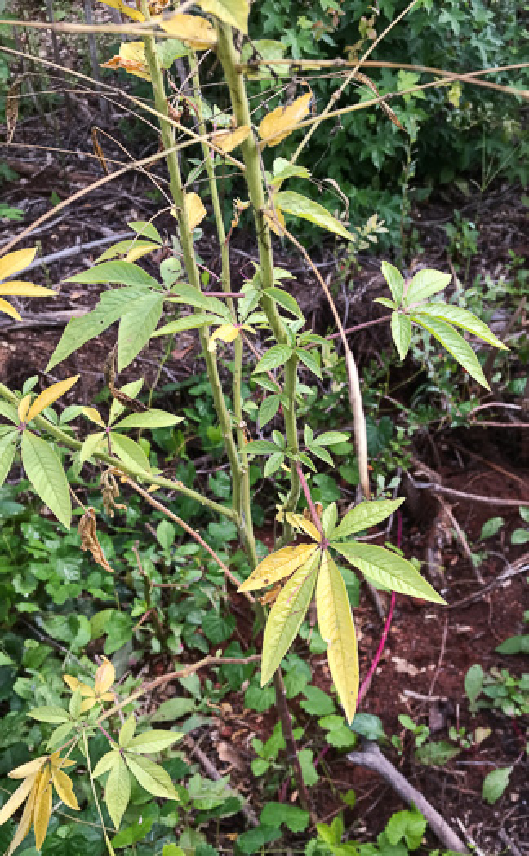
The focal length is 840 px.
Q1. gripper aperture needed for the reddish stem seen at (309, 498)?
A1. I'd say 0.3 centimetres.

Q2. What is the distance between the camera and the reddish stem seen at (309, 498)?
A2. Approximately 59.4 centimetres.

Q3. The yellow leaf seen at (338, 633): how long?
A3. It comes to about 10.2 centimetres.

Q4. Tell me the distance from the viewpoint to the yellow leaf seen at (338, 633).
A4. Its depth is about 50.7 centimetres.

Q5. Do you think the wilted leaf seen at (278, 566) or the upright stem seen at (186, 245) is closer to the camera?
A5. The wilted leaf sits closer.

